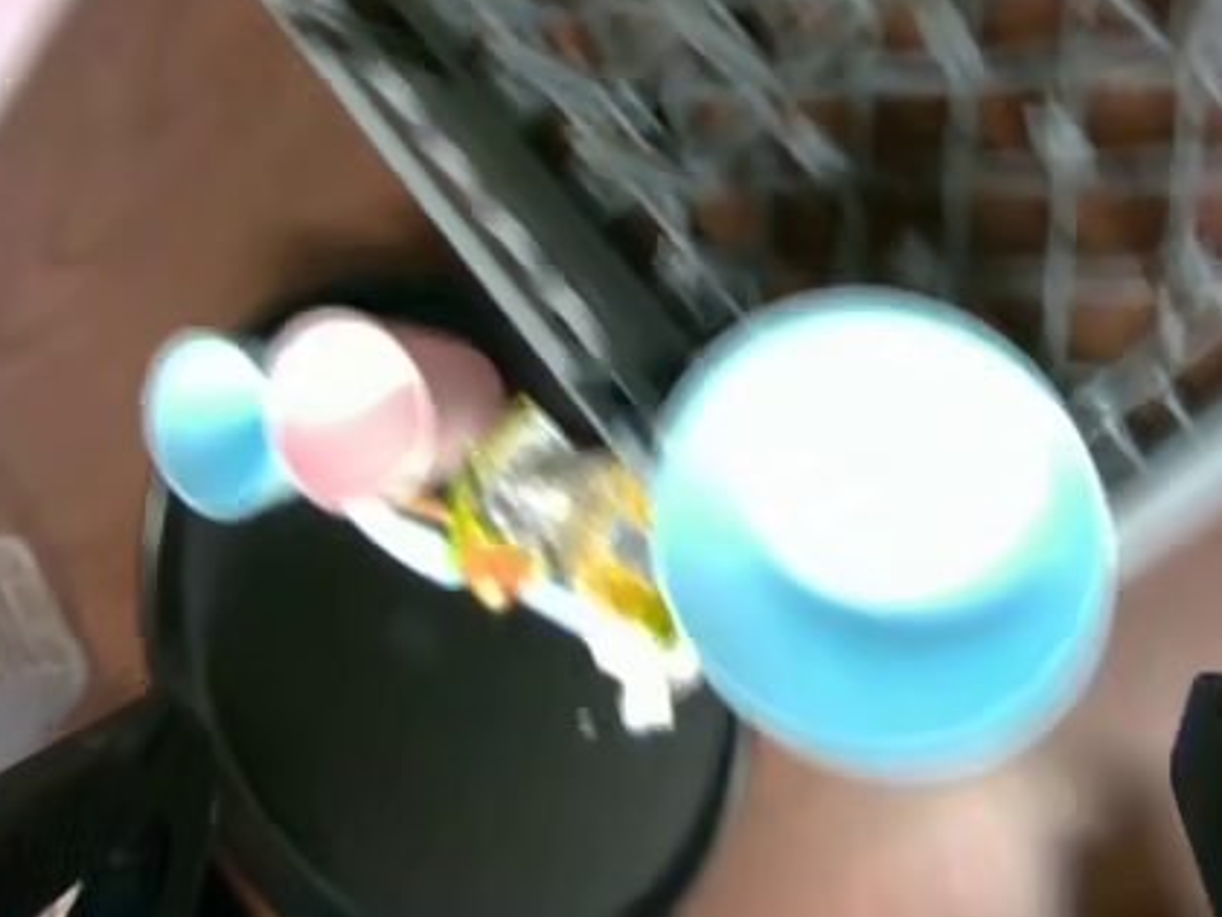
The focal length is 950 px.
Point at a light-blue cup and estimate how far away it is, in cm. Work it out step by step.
Position in the image: (888, 545)
Opposite edges: (686, 629), (1079, 440)
Size in the image = √((1079 − 686)² + (629 − 440)²) = 436 px
True size ≈ 12.2 cm
Distance = focal length × true size ÷ size in the image = 950 × 12.2 ÷ 436 = 26.6 cm
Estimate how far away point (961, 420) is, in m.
0.269
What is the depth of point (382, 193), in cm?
46.6
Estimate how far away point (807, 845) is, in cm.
40.3
